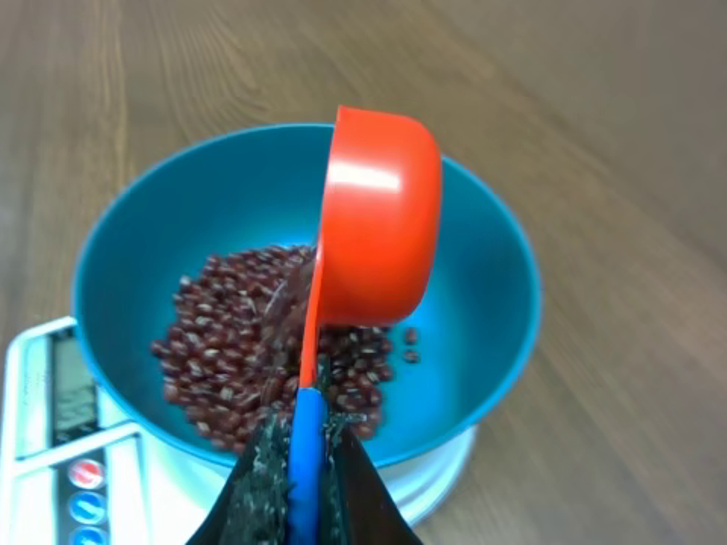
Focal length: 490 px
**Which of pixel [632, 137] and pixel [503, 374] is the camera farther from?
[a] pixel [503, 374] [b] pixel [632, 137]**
b

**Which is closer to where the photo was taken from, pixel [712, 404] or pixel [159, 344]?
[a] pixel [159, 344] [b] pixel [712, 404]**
a

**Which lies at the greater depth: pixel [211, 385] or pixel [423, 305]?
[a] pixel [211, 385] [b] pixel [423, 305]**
b

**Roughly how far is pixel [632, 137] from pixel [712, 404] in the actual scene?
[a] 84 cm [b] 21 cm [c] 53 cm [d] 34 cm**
b

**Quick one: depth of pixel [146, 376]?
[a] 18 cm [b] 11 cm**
a

